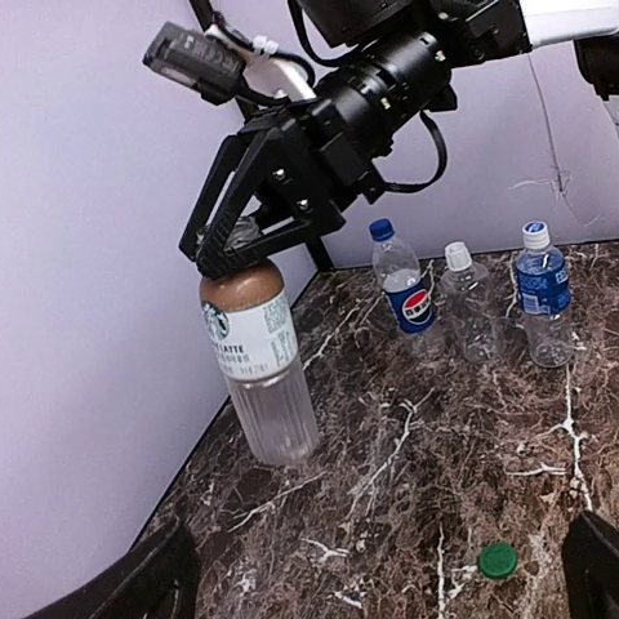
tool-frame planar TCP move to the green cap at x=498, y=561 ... Right 4.9 in, down 12.0 in
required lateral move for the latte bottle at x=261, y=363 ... Left
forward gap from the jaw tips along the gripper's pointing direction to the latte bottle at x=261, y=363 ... 6.1 in
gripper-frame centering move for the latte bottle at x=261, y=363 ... Left 2.7 in, down 1.7 in
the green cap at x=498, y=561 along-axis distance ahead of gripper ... 7.5 in
